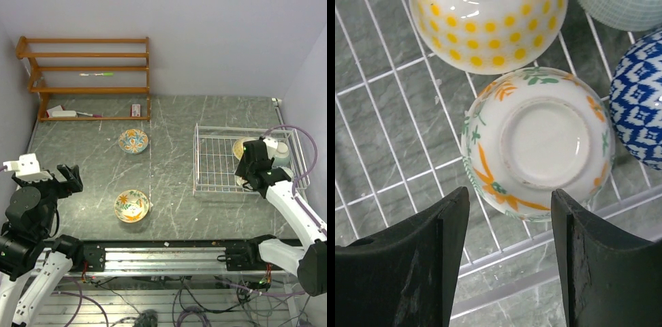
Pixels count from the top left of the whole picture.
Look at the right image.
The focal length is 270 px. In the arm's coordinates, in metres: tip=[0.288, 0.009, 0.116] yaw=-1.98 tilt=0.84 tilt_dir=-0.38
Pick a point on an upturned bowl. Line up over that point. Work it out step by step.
Upturned bowl: pixel (537, 140)
Spot straight below the gripper: (515, 187)
Offset right in the image ~ 0.014 m
Offset up in the image ~ 0.029 m
Image right, in the arm's axes = (cos(yaw), sin(yaw)) = (cos(-1.98), sin(-1.98)) = (-0.398, -0.917)
Image up, in the arm's axes = (-sin(yaw), cos(yaw)) = (0.917, -0.398)
Move = offset right * image right + offset up * image up = 0.014 * (-0.398, -0.917) + 0.029 * (0.917, -0.398) = (0.021, -0.024) m
Goal = tip + move = (0.288, 0.009) + (0.021, -0.024) = (0.309, -0.015) m
Length of the move = sqrt(0.021**2 + (-0.024)**2) = 0.032 m
Lined up before moving (within 0.02 m)? 0.032 >= 0.02, so no
